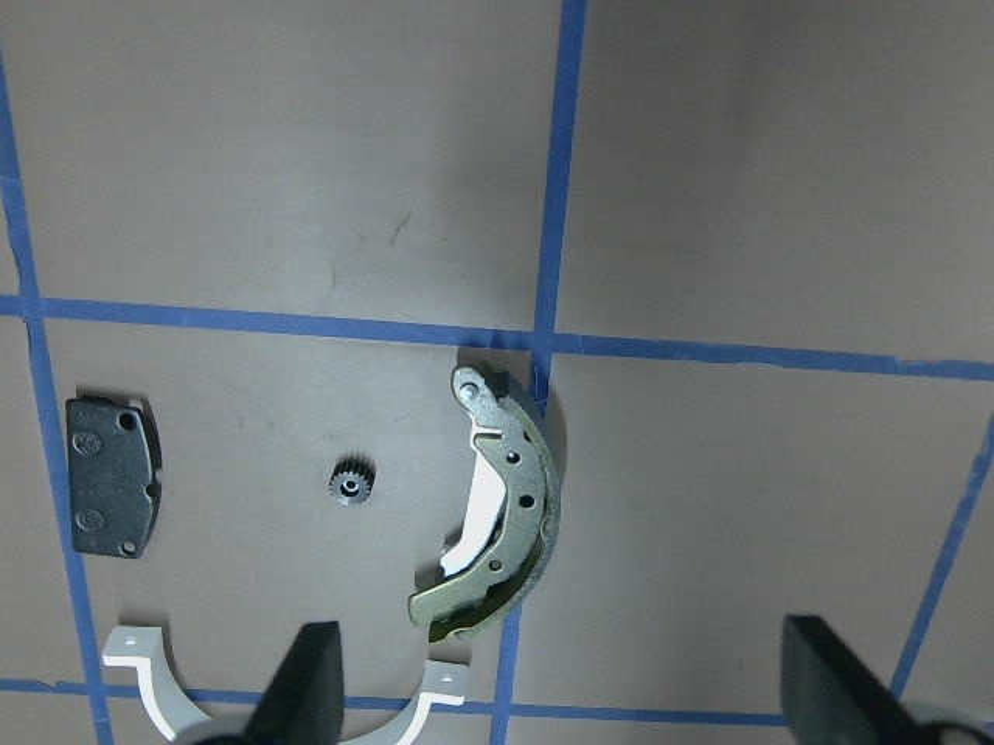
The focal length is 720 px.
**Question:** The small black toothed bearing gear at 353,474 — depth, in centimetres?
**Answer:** Looks like 36.4 centimetres.

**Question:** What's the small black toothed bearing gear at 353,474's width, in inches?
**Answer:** Just about 0.9 inches.

